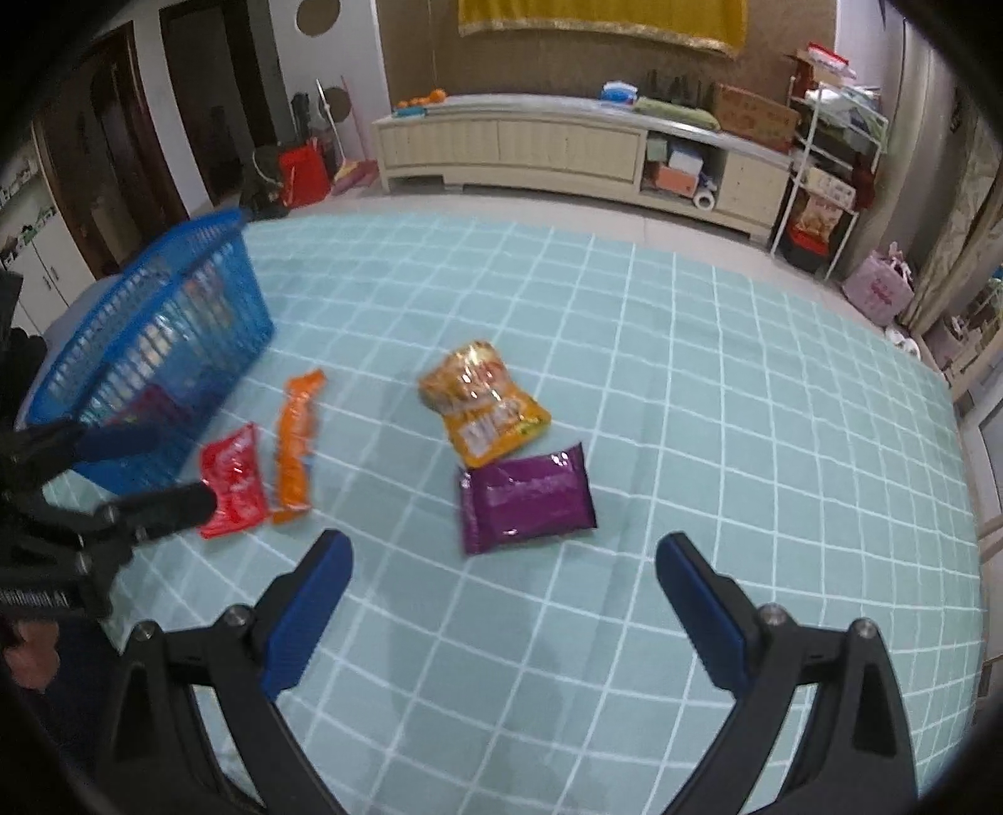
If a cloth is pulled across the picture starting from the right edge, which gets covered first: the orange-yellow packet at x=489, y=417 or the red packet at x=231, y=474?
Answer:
the orange-yellow packet
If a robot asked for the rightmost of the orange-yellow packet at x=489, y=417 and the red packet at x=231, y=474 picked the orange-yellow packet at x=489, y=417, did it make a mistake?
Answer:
no
